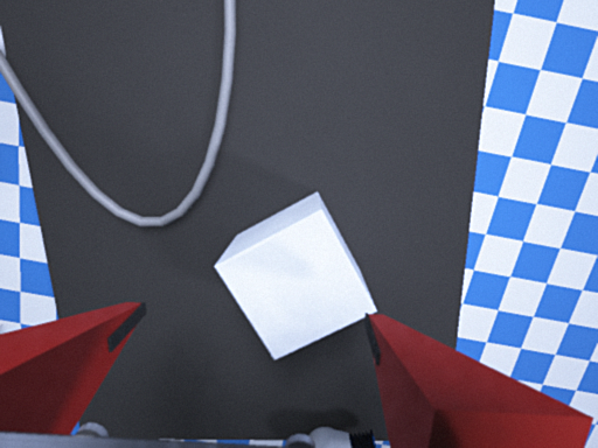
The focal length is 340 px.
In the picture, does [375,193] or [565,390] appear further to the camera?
[565,390]

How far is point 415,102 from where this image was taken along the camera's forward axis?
16.6 cm

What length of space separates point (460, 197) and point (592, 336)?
0.119 m

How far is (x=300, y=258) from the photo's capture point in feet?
0.440

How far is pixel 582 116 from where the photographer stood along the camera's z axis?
0.552 feet

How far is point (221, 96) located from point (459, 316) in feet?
0.571

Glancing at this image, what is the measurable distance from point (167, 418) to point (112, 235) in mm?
121

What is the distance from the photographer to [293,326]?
141 mm

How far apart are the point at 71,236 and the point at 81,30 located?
10.3 cm

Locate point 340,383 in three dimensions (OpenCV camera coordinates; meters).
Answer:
(0.025, 0.096, 0.204)

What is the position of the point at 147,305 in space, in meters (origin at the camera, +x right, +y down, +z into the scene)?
(-0.087, 0.047, 0.194)

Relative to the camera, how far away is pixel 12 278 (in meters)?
0.195

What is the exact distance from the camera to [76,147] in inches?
6.85

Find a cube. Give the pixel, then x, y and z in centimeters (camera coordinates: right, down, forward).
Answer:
(294, 278), at (-0.2, 2.2, 13.6)

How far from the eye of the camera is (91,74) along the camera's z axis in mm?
165

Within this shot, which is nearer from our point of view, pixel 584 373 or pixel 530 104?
pixel 530 104

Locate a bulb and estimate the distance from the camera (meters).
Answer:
[341, 439], 0.196 meters

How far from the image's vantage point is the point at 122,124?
0.171 metres
